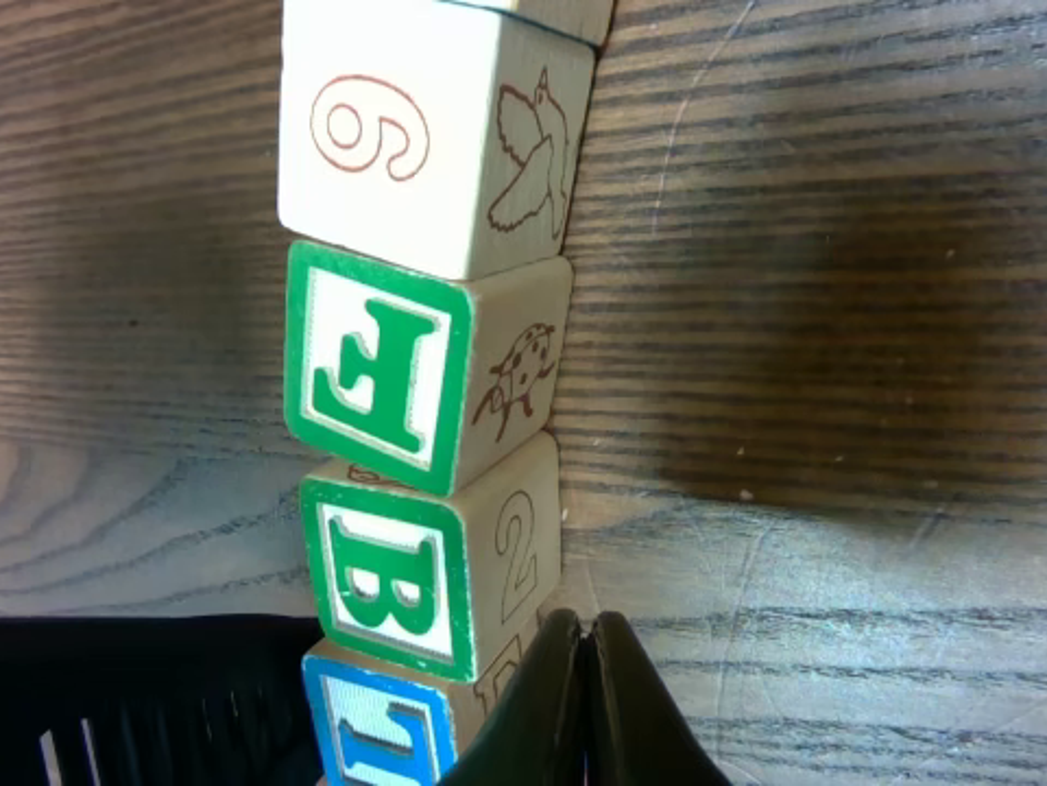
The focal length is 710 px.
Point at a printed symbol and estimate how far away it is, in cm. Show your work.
Pixel: (363, 108)
Endpoints: (363, 170), (379, 79)
Span in pixels = √((379 - 363)² + (170 - 79)²) = 92 px
Actual span ≈ 1.1 cm
Depth = focal length × actual span / span in pixels = 710 × 1.1 / 92 = 8.5 cm
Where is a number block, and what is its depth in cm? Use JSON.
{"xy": [437, 568], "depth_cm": 10.0}
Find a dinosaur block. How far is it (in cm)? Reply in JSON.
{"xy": [437, 90], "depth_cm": 8.0}
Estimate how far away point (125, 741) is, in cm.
9.8
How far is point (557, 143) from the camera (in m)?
0.097
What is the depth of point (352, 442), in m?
0.100
